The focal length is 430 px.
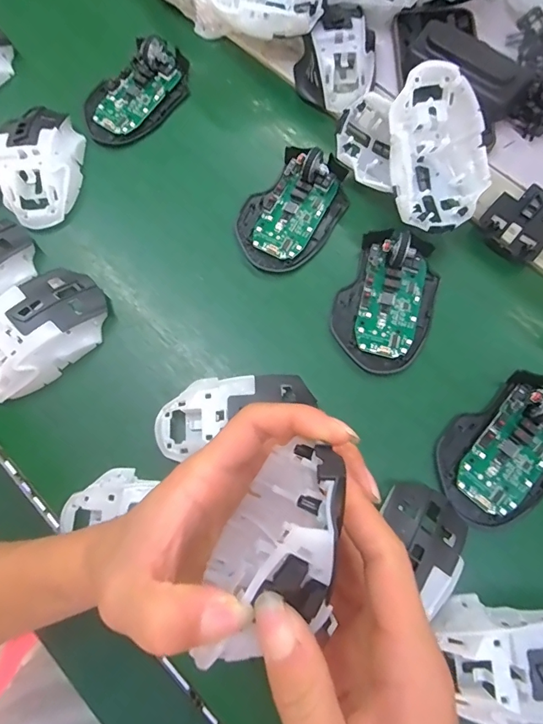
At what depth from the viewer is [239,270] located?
1.150ft

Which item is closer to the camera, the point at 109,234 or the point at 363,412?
the point at 363,412

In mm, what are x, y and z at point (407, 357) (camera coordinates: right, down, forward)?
(103, -3, 323)

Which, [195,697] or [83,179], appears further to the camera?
[83,179]

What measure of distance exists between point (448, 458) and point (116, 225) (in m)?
0.325

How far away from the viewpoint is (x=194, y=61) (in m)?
0.418

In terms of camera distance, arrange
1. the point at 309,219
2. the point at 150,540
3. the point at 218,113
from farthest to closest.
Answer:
the point at 218,113 → the point at 309,219 → the point at 150,540

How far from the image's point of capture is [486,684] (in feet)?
0.824

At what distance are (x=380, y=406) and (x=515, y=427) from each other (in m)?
0.093

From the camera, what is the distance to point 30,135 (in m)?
0.356

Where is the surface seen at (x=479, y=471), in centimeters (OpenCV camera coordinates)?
(14.5, 7.7, 29.7)

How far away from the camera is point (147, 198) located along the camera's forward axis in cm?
37.7

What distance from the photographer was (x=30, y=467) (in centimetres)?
32.1

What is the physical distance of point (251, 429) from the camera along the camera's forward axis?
0.621 ft

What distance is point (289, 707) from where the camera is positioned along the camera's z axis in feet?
0.473

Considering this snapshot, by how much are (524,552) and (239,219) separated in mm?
406

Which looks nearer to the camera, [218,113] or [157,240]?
[157,240]

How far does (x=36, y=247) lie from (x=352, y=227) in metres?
0.268

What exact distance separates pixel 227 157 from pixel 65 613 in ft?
1.209

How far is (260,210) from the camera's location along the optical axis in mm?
361

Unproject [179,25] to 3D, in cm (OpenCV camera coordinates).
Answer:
(-9.6, -35.2, 44.6)

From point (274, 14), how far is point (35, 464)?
1.388 feet

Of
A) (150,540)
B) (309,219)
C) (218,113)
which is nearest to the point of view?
(150,540)
